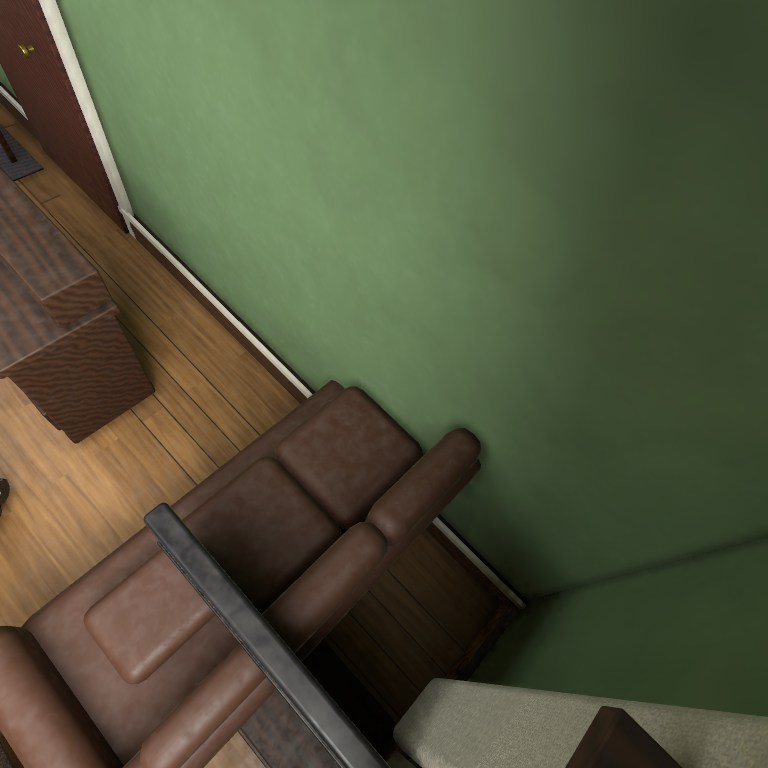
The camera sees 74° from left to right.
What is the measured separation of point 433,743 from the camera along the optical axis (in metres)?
1.13

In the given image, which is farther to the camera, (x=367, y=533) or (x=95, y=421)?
(x=95, y=421)

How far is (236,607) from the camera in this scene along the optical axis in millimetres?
1231

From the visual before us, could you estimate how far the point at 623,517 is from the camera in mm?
1436

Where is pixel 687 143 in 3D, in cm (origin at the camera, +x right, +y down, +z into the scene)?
(46.4, -36.8, 77.7)

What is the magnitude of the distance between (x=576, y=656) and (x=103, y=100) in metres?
2.88

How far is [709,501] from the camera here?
46.26 inches

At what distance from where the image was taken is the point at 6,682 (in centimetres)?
149.8

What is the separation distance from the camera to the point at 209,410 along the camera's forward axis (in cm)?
267.9

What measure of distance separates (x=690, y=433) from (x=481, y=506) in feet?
3.46

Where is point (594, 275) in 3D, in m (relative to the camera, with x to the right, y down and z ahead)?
(0.428, -0.220, 1.033)

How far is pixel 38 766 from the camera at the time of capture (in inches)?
56.04

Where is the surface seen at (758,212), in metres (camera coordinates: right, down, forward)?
(0.564, -0.258, 0.765)

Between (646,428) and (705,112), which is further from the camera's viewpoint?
(646,428)

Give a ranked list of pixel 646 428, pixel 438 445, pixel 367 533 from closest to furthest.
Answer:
1. pixel 646 428
2. pixel 367 533
3. pixel 438 445

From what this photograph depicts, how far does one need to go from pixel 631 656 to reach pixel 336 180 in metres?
1.44

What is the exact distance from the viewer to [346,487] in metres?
1.94

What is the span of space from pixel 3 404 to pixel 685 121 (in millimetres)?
2982

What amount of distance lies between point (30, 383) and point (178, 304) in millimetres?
1082

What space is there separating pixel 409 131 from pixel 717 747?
1.16 m

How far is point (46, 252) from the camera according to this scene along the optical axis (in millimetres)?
1870

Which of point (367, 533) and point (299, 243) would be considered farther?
point (299, 243)

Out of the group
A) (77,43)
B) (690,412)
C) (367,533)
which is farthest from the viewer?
(77,43)
